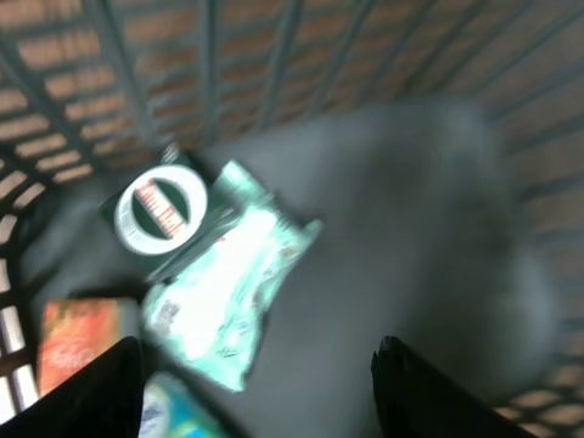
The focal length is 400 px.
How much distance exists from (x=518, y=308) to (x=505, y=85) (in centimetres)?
16.0

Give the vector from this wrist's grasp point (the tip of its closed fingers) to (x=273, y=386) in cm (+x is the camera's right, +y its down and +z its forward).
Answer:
(-0.3, 7.7, 16.7)

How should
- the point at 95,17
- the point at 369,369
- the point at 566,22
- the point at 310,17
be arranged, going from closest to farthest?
the point at 95,17, the point at 310,17, the point at 566,22, the point at 369,369

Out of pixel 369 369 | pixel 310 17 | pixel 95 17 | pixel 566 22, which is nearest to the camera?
pixel 95 17

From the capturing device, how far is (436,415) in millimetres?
66

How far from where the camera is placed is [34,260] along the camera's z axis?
0.784 ft

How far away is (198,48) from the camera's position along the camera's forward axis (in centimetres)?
16.0

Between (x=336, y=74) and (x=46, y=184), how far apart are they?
0.185 metres

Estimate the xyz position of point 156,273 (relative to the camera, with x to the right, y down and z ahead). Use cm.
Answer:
(-8.3, 3.3, 23.3)

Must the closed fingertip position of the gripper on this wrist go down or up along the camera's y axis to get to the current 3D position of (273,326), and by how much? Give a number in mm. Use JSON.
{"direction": "down", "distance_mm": 39}

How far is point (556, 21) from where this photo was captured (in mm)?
232

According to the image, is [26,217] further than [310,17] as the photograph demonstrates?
Yes

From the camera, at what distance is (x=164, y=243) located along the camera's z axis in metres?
0.233

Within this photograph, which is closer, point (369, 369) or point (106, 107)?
point (106, 107)

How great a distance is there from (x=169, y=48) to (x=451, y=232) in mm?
238

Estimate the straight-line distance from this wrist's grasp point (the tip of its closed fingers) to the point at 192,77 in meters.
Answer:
0.135

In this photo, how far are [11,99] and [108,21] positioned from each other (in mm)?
58

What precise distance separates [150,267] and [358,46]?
16.9 cm

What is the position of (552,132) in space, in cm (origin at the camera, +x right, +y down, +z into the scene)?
(16.8, -5.6, 27.0)

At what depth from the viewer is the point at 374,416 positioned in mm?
272

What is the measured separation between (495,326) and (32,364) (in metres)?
0.314

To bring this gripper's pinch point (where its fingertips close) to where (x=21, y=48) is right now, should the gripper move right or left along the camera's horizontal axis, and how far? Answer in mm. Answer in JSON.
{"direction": "left", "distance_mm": 82}

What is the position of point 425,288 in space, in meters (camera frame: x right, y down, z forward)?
(0.095, 0.051, 0.294)

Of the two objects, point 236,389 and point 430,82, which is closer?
point 236,389

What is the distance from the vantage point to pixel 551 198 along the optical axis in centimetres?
28.5

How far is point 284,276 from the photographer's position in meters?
0.269

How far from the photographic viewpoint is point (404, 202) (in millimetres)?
299
